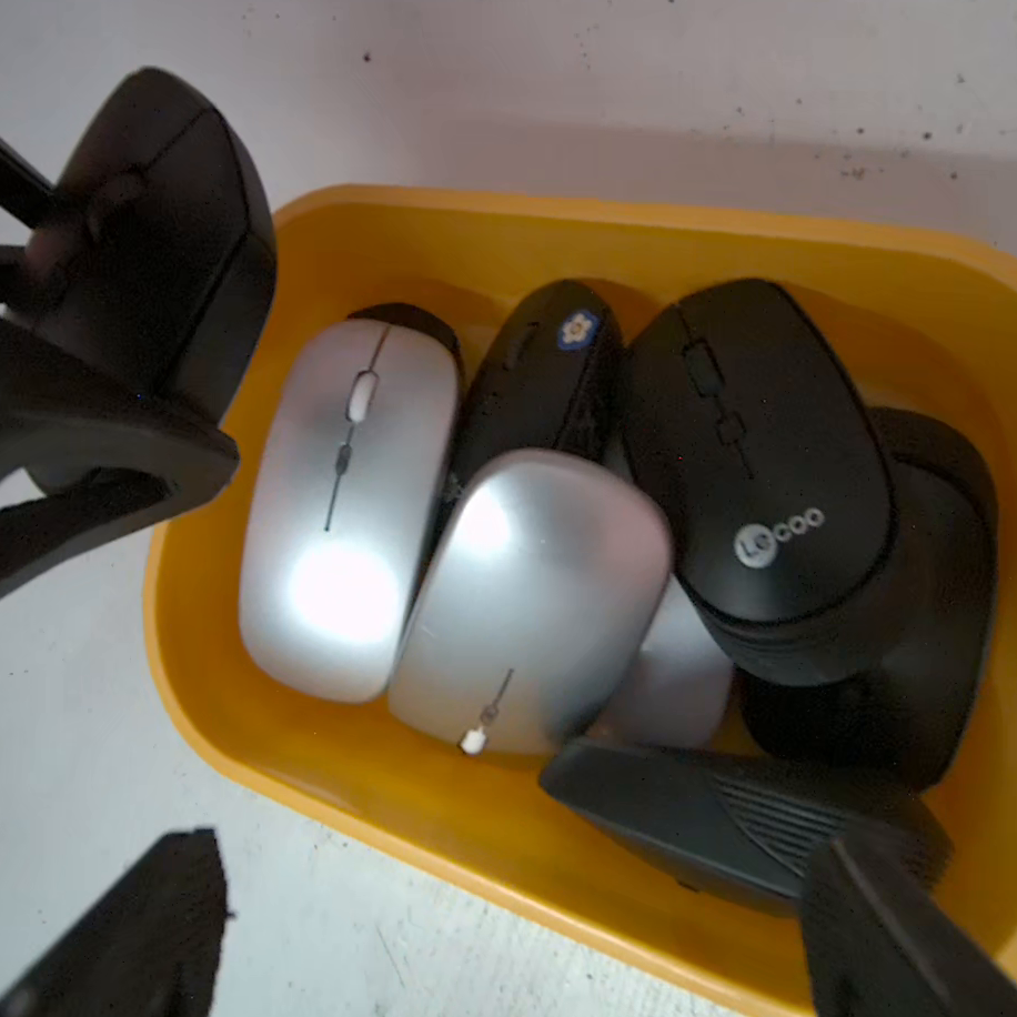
Q: If the silver mouse @ (352, 462) should be pushed toward the larger black mouse @ (758, 462), do the fingers go on its left or right side in the camera image?
A) left B) right
A: A
Q: Which way should the camera pan to push the storage box @ (958, 336) further from the centre of the view, right or left?
A) left B) right
A: A
Q: To blur out the part of the storage box @ (958, 336) for privacy, which half of the image can stay sharp, left or right?
A) left B) right
A: A
Q: Which half of the photo could you skip when looking for the silver mouse @ (352, 462), right or left?
A) left B) right
A: B
